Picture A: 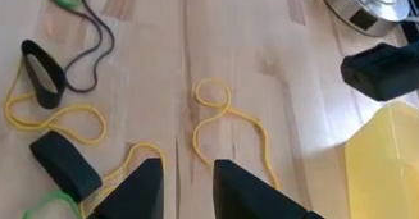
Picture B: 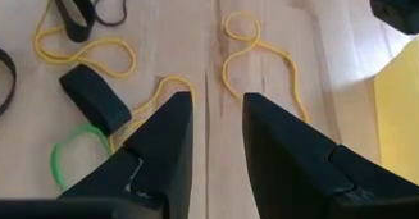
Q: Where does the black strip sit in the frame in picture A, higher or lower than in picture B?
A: Lower.
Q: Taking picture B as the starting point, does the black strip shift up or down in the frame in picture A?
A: Down.
